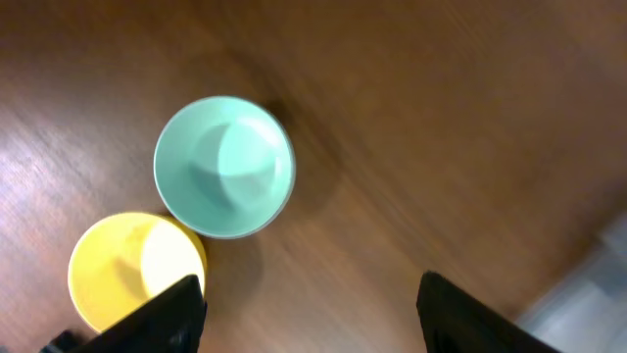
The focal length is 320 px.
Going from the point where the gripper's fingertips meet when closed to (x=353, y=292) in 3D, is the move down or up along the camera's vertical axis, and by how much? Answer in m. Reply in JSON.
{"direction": "down", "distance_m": 0.088}

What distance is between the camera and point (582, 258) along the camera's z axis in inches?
13.34

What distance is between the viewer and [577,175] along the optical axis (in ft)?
1.091

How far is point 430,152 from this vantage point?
328 mm

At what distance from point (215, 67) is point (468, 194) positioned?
291 millimetres

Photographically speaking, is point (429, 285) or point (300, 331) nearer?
point (429, 285)

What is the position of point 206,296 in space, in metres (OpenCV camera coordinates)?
(-0.114, 0.125, 0.334)

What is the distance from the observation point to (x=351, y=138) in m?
0.325

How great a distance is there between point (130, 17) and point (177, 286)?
332 mm

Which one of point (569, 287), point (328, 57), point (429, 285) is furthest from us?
point (569, 287)

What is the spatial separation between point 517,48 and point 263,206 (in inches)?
12.00

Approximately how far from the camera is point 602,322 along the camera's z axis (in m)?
0.340

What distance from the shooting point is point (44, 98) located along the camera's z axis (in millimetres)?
317

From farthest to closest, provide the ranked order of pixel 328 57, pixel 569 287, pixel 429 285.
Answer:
pixel 569 287 > pixel 328 57 > pixel 429 285

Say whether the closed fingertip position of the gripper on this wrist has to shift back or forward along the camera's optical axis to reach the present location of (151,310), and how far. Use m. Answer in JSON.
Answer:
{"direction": "back", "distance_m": 0.025}

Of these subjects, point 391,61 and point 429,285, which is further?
point 391,61

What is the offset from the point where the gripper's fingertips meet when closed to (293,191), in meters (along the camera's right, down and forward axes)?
(-0.021, -0.019, 0.232)

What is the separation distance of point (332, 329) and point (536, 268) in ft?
0.750

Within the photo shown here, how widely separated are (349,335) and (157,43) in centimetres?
36.1

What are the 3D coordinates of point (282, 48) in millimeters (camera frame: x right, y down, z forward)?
(-32, -129, 318)

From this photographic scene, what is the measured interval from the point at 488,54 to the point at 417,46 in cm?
7.3

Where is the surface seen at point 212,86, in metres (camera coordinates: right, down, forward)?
(-0.103, -0.091, 0.319)

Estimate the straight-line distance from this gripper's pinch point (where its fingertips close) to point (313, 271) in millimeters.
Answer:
247

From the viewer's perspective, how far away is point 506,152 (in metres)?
0.329

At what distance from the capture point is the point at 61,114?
0.318 metres

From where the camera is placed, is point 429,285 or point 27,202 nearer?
point 429,285

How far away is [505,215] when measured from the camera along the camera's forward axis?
0.334 meters
